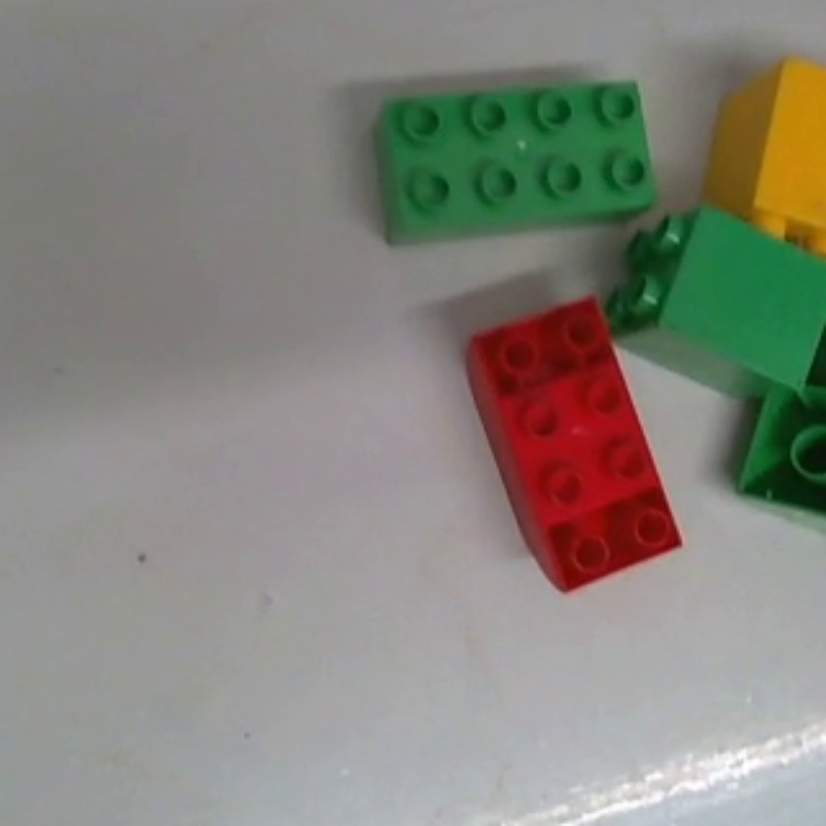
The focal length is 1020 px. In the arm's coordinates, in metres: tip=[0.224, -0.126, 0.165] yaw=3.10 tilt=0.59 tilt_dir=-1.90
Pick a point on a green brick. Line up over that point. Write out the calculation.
Green brick: at (518, 158)
Spot straight below the gripper: (284, 601)
Error right in the image ≈ 0.054 m
Error up in the image ≈ 0.102 m
Image right, in the arm's axes = (cos(yaw), sin(yaw)) = (cos(3.10), sin(3.10)) = (-0.999, 0.042)
Image up, in the arm's axes = (-sin(yaw), cos(yaw)) = (-0.042, -0.999)
Move = error right * image right + error up * image up = 0.054 * (-0.999, 0.042) + 0.102 * (-0.042, -0.999) = (-0.058, -0.100) m
Target = tip + move = (0.224, -0.126) + (-0.058, -0.100) = (0.166, -0.226) m
Distance to move = sqrt((-0.058)^2 + (-0.100)^2) = 0.116 m
Lined up to begin with (within 0.02 m)? 0.116 >= 0.02, so no
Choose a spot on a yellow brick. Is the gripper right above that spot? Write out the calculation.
Yellow brick: at (804, 137)
Spot straight below the gripper: (284, 601)
Error right in the image ≈ 0.120 m
Error up in the image ≈ 0.106 m
Image right, in the arm's axes = (cos(yaw), sin(yaw)) = (cos(3.10), sin(3.10)) = (-0.999, 0.042)
Image up, in the arm's axes = (-sin(yaw), cos(yaw)) = (-0.042, -0.999)
Move = error right * image right + error up * image up = 0.120 * (-0.999, 0.042) + 0.106 * (-0.042, -0.999) = (-0.124, -0.101) m
Target = tip + move = (0.224, -0.126) + (-0.124, -0.101) = (0.100, -0.227) m
Distance to move = sqrt((-0.124)^2 + (-0.101)^2) = 0.160 m
Lined up (within 0.02 m)? 0.160 >= 0.02, so no
